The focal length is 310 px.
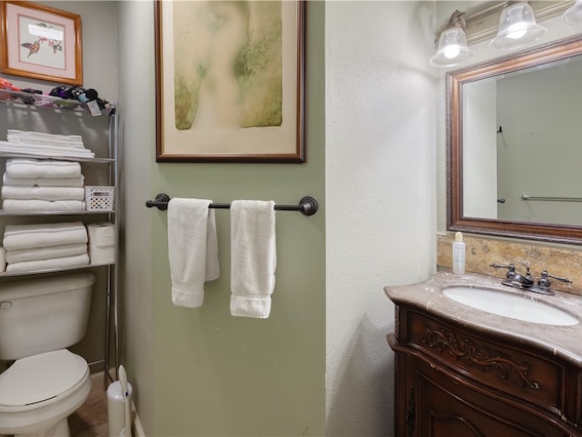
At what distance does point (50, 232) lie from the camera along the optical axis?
1.63 metres

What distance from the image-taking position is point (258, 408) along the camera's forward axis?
1111 mm

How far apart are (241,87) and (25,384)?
162 cm

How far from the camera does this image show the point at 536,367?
710 millimetres

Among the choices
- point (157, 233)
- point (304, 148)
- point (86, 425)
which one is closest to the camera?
point (304, 148)

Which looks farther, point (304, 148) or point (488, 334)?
point (304, 148)

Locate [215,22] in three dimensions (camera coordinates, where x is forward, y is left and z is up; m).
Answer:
(1.13, 0.27, 0.71)

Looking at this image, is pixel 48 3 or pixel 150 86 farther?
pixel 48 3

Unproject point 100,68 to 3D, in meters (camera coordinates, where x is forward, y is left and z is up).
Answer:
(1.96, 1.19, 0.94)

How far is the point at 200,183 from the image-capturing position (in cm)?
119

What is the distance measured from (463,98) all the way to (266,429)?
1526 mm

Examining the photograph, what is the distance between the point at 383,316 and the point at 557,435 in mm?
559

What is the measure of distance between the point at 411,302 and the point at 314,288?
303 millimetres

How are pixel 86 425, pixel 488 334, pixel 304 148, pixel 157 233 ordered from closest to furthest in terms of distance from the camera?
pixel 488 334
pixel 304 148
pixel 157 233
pixel 86 425

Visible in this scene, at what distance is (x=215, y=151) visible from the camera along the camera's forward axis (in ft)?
3.77

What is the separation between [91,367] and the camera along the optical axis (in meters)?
2.01

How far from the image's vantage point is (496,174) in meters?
1.28

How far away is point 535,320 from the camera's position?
993 millimetres

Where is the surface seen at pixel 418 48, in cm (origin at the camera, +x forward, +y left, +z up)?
(132, -54, 72)

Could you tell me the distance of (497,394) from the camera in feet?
2.51

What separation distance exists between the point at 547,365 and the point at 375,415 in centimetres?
67

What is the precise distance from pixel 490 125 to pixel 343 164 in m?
0.74

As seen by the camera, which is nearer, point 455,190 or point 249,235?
point 249,235
